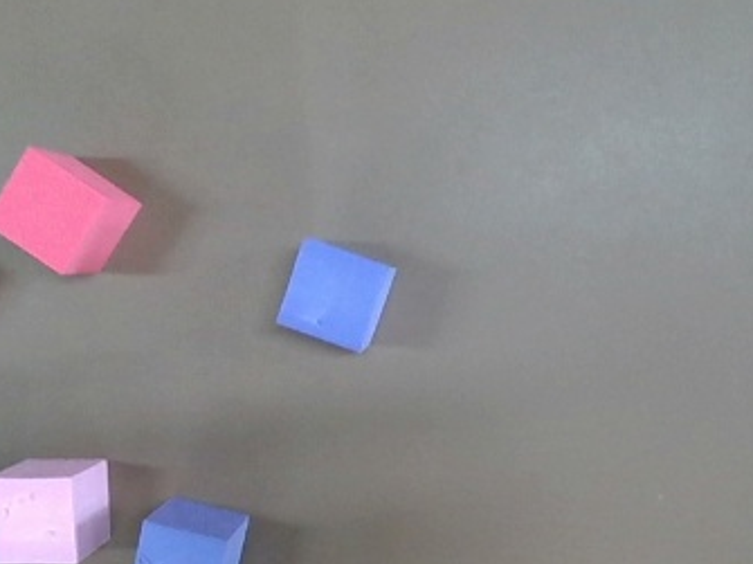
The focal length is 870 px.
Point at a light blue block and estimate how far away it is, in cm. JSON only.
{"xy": [336, 295], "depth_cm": 57.2}
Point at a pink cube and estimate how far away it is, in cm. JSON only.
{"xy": [46, 506], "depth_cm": 59.3}
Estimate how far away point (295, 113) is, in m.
0.61
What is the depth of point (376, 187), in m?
0.62
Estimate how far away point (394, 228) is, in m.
0.62
